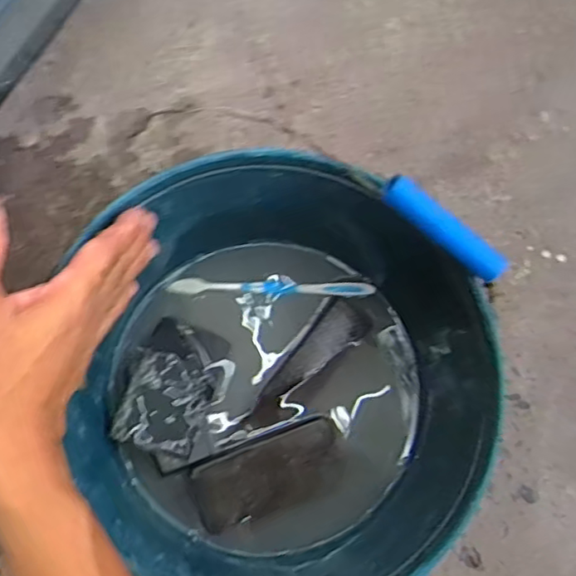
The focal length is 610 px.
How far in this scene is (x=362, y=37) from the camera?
828mm

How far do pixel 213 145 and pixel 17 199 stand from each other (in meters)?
0.25

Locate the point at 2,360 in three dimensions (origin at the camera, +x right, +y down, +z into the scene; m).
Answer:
(-0.145, 0.037, 0.310)

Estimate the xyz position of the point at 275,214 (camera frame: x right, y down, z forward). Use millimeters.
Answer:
(-11, -61, 510)

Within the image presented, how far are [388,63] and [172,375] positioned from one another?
51.8 cm

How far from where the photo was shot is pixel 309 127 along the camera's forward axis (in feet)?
2.69

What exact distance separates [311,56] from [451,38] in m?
0.19

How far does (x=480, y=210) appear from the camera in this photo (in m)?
0.77

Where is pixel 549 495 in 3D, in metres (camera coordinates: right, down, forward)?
(0.301, 0.239, 0.702)

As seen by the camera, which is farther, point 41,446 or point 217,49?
point 217,49

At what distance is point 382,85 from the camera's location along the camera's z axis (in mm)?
795

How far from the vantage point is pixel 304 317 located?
1.833ft

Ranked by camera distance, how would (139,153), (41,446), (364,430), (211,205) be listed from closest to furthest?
(41,446)
(211,205)
(364,430)
(139,153)

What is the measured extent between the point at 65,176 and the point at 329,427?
466 millimetres

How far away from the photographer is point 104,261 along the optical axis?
36.7 cm

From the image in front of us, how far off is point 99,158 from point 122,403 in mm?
374

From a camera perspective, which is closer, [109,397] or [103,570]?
[103,570]

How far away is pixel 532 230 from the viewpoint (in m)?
0.77

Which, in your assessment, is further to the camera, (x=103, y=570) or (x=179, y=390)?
(x=179, y=390)

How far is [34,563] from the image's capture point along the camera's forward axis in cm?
30.8

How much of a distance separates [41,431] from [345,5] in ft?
2.45

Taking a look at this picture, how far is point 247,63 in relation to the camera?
809 mm

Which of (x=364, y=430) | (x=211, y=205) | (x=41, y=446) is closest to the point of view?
(x=41, y=446)
